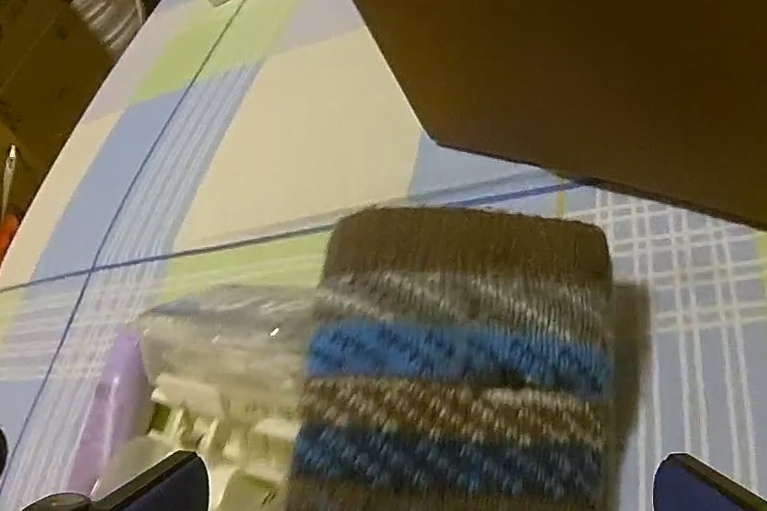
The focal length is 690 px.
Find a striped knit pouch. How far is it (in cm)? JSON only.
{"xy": [445, 502], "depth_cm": 16.7}
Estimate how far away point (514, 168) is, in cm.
29.2
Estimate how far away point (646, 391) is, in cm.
21.0
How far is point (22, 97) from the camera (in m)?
1.019
